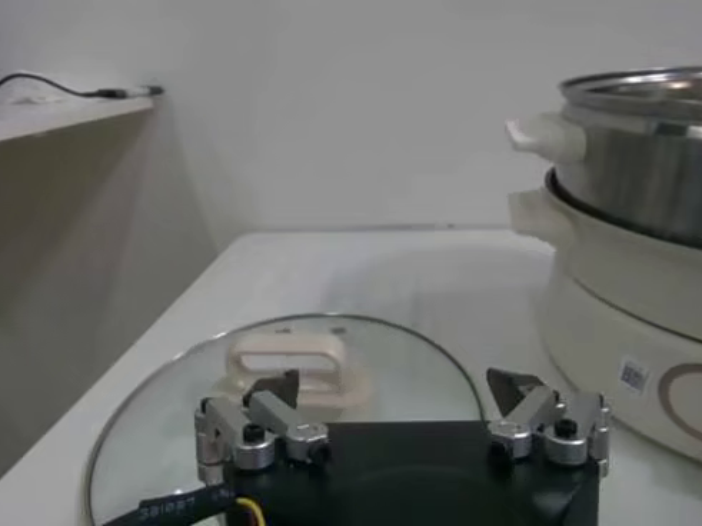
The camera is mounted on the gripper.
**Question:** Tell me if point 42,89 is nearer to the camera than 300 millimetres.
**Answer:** no

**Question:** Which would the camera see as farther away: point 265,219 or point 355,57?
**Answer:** point 265,219

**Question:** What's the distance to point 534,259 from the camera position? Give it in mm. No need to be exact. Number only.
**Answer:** 577

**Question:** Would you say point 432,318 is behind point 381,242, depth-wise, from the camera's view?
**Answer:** no

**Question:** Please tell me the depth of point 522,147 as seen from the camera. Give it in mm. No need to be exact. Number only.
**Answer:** 311

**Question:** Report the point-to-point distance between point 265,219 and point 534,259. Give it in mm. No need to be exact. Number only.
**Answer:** 396

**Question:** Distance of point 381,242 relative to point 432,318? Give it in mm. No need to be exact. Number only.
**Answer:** 213

